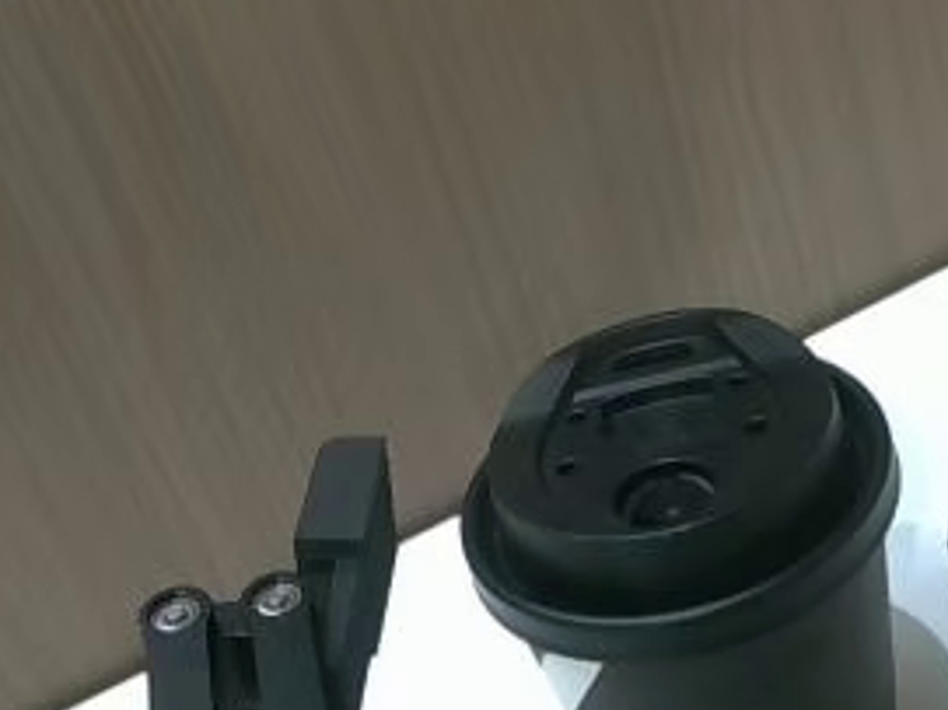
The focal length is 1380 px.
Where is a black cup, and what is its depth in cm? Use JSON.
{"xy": [680, 501], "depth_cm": 25.6}
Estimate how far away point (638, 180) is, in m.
0.449
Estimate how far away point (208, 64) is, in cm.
38.0
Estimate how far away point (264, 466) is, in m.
0.422
